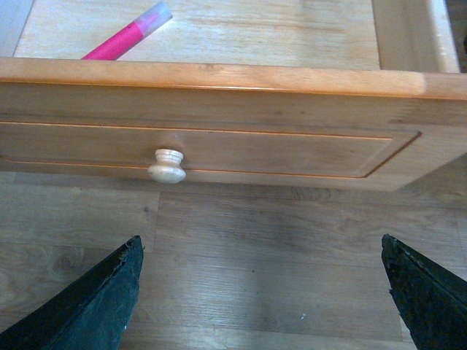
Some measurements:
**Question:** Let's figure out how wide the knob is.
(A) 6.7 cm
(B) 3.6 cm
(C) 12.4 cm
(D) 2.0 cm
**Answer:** D

